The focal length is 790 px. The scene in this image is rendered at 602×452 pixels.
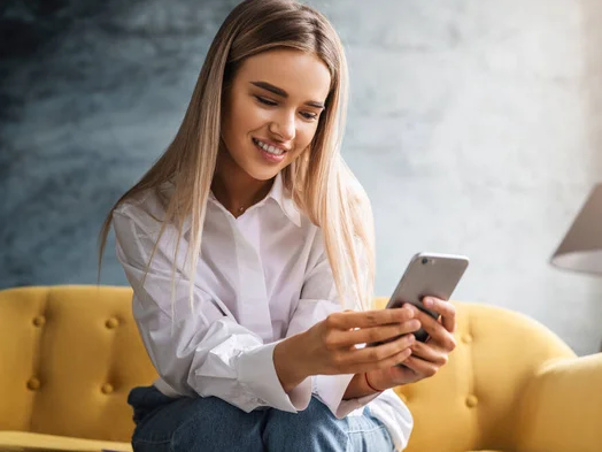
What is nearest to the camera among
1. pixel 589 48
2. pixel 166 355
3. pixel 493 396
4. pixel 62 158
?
pixel 166 355

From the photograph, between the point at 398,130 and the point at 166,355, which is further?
the point at 398,130

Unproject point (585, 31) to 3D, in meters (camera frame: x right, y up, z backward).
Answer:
(1.00, 0.68, -2.78)

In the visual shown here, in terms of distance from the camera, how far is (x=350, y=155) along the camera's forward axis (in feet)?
8.11

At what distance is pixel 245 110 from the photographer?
4.36ft

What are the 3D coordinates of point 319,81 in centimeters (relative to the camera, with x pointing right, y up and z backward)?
(3, 24, -133)

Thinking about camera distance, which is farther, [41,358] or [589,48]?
[589,48]

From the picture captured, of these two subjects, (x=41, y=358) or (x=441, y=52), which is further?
(x=441, y=52)

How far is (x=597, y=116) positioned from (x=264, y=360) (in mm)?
2040

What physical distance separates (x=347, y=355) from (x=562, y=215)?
182 centimetres

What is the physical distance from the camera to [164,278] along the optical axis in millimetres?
1314

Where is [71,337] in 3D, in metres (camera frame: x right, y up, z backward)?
(-0.57, -0.28, -1.98)

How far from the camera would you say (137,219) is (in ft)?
4.50

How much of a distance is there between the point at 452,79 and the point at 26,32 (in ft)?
4.37

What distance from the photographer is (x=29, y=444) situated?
164 cm

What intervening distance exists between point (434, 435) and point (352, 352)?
3.09ft

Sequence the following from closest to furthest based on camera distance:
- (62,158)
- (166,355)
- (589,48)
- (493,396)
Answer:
(166,355) → (493,396) → (62,158) → (589,48)

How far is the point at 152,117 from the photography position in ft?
7.71

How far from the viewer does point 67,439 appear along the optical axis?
70.7 inches

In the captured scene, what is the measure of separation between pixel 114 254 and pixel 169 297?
105 cm

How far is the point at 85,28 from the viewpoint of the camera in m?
2.35

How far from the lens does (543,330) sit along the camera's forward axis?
2.02 metres

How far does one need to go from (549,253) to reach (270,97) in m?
1.62
